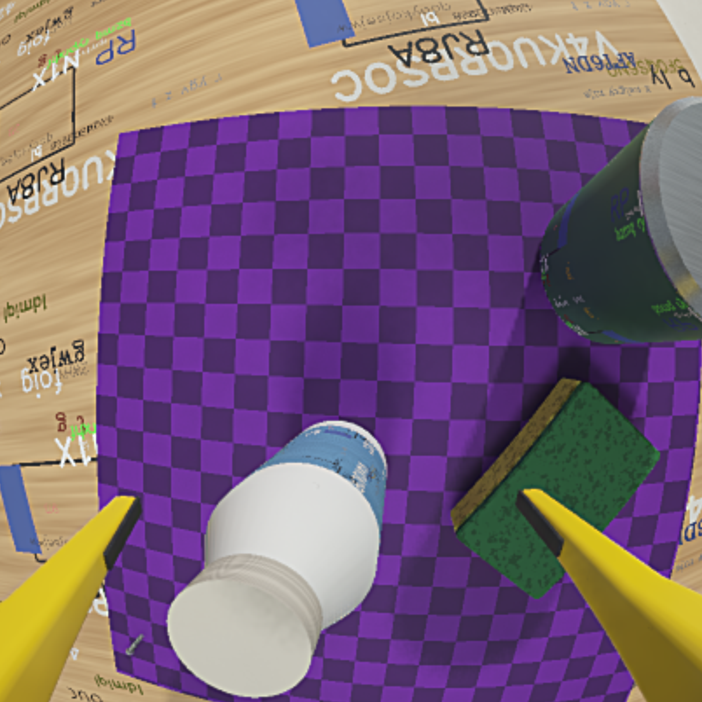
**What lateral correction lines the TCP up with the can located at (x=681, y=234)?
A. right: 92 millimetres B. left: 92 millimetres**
A

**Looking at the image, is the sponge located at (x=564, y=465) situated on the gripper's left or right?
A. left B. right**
B

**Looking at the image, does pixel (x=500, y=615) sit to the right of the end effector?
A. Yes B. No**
A

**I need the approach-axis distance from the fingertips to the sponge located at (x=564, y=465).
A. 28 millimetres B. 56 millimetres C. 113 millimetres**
B

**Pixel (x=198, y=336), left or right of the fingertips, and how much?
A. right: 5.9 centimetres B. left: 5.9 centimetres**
B

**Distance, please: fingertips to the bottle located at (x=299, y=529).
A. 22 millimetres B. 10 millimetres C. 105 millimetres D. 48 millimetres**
B

